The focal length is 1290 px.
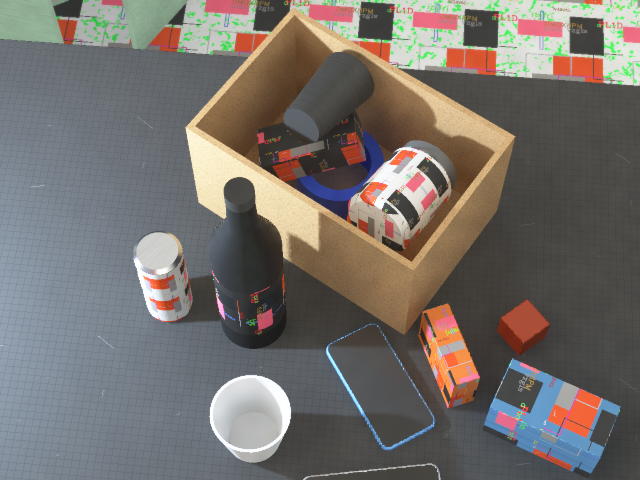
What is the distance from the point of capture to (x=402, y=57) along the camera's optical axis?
263.1 centimetres

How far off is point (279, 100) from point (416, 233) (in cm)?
29.1

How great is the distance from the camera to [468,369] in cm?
139.3

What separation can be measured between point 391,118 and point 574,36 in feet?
4.048

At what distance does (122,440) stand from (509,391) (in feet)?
1.403

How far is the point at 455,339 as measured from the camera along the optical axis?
1.409 meters

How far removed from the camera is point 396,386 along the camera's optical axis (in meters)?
1.451

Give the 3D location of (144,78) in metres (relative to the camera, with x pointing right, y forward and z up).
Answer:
(-0.224, 1.652, 0.206)

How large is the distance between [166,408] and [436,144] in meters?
0.435

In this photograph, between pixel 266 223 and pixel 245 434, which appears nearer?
pixel 266 223

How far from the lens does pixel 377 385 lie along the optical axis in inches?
57.16

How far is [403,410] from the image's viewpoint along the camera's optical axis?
1438 mm

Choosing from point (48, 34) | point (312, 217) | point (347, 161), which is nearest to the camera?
point (312, 217)

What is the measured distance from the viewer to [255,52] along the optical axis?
146.3 cm

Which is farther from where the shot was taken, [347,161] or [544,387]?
[347,161]

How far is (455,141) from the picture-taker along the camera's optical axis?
148.3 cm

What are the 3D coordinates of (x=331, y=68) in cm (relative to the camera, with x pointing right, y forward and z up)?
(1.3, 145.0, 19.2)
